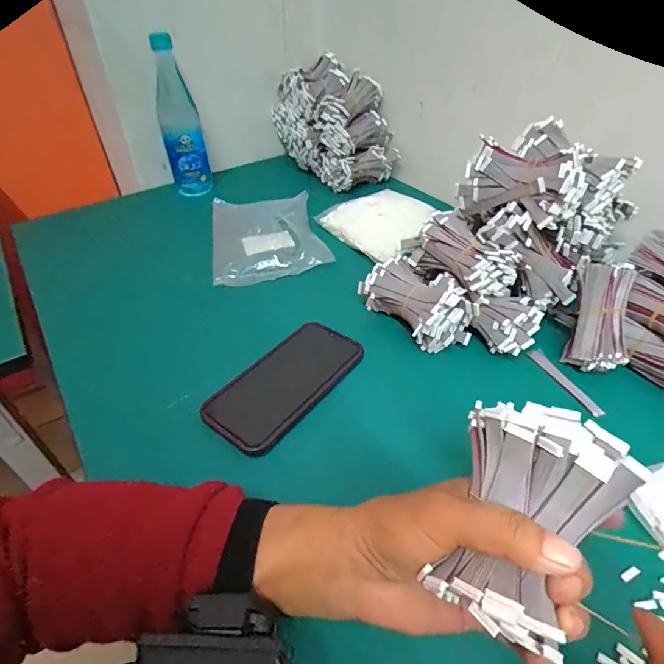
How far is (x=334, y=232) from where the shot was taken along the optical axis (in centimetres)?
62.8

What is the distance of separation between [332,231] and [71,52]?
59.1 centimetres

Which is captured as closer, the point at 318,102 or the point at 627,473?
the point at 627,473

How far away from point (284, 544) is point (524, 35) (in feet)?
2.498

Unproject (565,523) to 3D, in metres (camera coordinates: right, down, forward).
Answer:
(0.105, 0.086, 0.193)

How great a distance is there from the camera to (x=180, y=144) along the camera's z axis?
661 mm

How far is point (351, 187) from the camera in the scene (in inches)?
29.28

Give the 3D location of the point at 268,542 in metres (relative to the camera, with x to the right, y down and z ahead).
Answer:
(-0.034, 0.113, 0.231)

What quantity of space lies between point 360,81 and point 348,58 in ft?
0.175

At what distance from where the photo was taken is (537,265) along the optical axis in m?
0.425

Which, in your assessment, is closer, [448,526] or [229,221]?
[448,526]

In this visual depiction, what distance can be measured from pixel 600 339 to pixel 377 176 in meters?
0.479

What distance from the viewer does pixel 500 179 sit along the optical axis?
1.349ft

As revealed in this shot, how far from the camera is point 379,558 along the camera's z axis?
206 mm

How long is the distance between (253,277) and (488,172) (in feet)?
0.996

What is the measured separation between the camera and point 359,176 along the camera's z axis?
0.724 metres

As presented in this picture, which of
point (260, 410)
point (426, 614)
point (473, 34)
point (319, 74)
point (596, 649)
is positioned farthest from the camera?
point (319, 74)

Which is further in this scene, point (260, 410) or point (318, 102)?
point (318, 102)

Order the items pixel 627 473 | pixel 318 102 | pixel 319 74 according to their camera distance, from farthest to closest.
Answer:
pixel 319 74
pixel 318 102
pixel 627 473

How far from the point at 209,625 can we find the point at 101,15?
27.09 inches

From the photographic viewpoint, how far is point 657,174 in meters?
0.751

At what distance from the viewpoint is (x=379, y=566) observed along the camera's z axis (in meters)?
0.206

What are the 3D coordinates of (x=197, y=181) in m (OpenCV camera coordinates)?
(-0.233, -0.261, 0.742)
